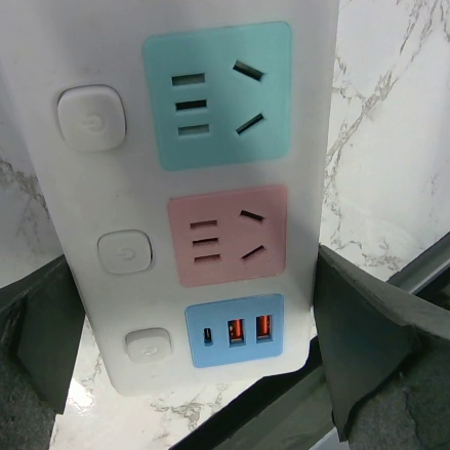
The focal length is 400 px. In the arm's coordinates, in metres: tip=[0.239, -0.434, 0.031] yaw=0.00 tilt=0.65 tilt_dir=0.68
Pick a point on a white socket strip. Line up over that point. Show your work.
White socket strip: at (207, 112)
Going straight down, the gripper lands at: (198, 256)
Gap right in the picture ≈ -0.011 m (measured parallel to the ground, though from here the point appears right of the landing spot)
Gap up in the picture ≈ 0.060 m
Picture right, in the arm's axes = (cos(yaw), sin(yaw)) = (cos(0.00), sin(0.00)) = (1.000, 0.000)
Picture up, in the arm's axes = (-sin(yaw), cos(yaw)) = (0.000, 1.000)
Move = gap right × picture right + gap up × picture up = -0.011 × (1.000, 0.000) + 0.060 × (0.000, 1.000) = (-0.011, 0.060) m
New position = tip + move = (0.239, -0.434) + (-0.011, 0.060) = (0.228, -0.374) m
Length of the move = √((-0.011)² + 0.060²) = 0.061 m
Already lined up (within 0.02 m)? 0.061 ≥ 0.02, so no
